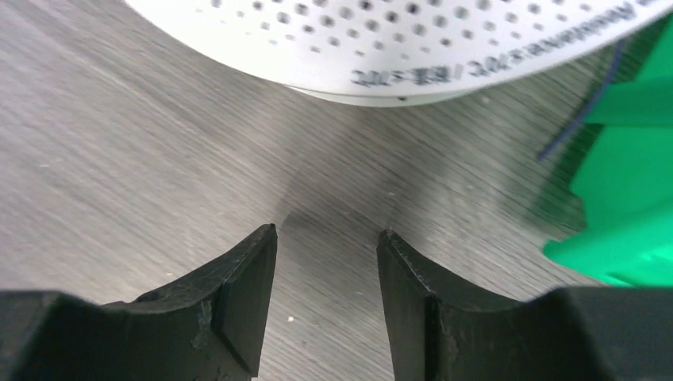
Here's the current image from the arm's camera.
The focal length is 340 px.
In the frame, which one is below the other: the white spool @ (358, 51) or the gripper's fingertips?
the gripper's fingertips
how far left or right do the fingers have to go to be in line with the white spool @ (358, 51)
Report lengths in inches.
right: 0.3 inches
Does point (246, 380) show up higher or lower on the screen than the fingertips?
lower
